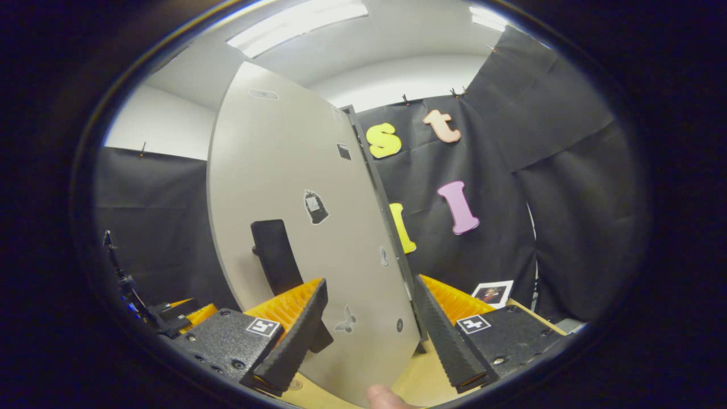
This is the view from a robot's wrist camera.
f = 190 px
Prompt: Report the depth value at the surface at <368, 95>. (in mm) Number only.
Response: 995

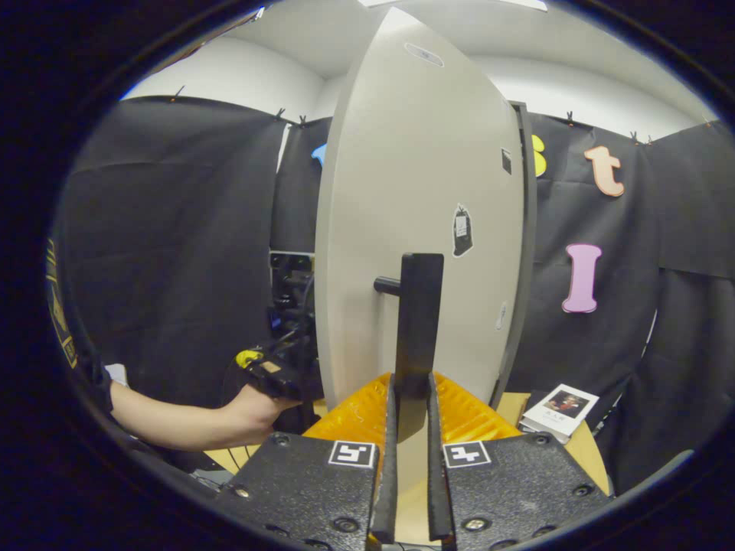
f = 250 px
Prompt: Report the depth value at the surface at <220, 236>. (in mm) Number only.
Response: 844

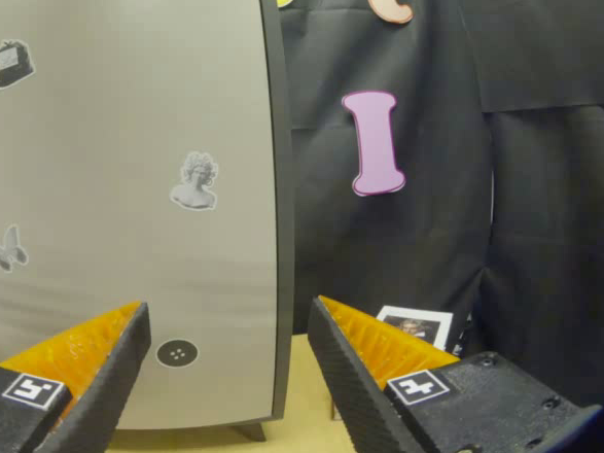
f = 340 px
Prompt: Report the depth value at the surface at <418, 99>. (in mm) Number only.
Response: 856

